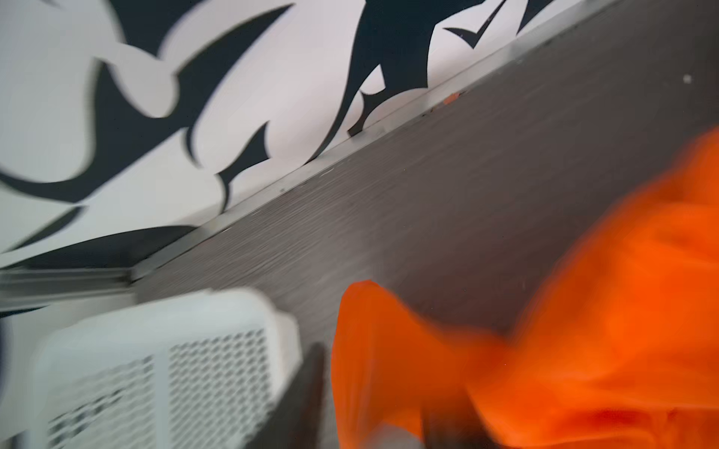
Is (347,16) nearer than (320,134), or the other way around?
(347,16)

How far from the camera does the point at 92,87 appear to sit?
0.177 m

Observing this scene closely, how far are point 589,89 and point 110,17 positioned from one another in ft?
1.406

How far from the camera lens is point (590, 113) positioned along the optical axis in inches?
11.03

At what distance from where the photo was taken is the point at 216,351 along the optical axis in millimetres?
320

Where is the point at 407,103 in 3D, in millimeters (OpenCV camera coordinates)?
(54, -140, 336)

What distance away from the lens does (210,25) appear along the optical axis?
17.8 centimetres

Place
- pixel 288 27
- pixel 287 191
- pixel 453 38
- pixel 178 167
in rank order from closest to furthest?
pixel 288 27 → pixel 178 167 → pixel 453 38 → pixel 287 191

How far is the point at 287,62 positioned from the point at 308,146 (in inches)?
4.44

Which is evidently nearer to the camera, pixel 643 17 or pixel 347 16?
pixel 347 16

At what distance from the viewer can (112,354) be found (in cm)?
28.4

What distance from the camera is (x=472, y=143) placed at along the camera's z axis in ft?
0.991

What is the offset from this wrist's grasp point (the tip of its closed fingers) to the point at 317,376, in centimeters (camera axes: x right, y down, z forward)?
(-1.5, -0.2, -1.3)

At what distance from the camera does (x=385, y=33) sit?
9.75 inches

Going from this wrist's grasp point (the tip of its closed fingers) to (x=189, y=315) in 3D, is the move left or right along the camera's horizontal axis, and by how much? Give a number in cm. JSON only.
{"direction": "left", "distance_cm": 16.6}

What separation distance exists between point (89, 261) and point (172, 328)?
17.1 cm

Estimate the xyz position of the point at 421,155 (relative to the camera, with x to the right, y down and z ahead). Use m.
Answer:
(0.067, -0.070, 0.313)

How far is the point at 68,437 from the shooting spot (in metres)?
0.255

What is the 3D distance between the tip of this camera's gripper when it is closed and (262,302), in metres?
0.157

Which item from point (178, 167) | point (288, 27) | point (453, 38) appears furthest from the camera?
point (453, 38)

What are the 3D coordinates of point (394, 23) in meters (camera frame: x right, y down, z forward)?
(0.026, -0.173, 0.242)

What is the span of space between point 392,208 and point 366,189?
1.60 inches

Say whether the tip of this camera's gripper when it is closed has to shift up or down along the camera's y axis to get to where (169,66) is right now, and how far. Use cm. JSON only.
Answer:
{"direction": "up", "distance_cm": 15.5}

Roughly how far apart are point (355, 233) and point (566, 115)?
0.896 ft

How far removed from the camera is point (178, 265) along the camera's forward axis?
1.184ft

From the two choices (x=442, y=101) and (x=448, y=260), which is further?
(x=442, y=101)

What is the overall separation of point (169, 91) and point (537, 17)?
41.6 cm
